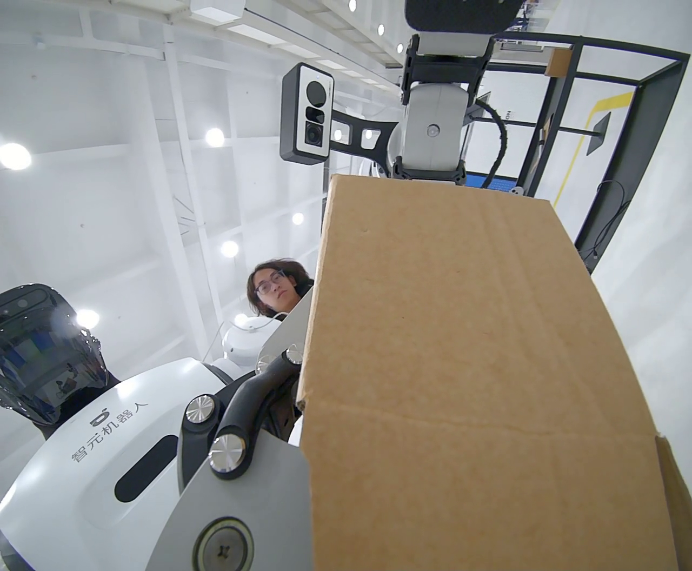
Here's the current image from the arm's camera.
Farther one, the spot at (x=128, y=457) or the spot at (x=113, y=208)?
spot at (x=113, y=208)
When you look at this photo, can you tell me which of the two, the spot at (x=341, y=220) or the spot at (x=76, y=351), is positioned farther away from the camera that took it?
spot at (x=76, y=351)
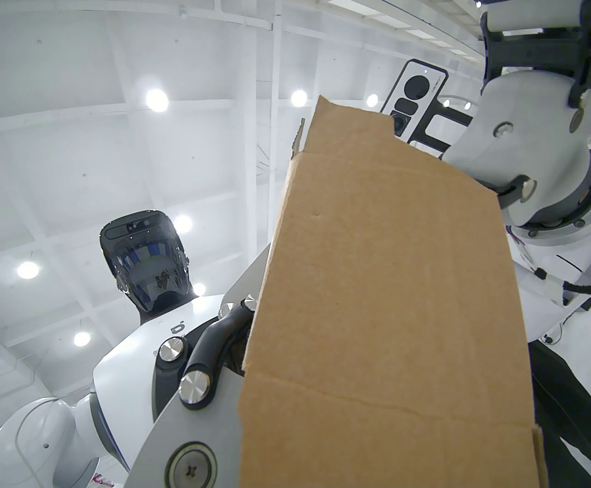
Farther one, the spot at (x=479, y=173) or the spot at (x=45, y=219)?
spot at (x=45, y=219)
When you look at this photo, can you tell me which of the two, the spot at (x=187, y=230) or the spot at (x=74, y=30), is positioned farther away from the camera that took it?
spot at (x=187, y=230)
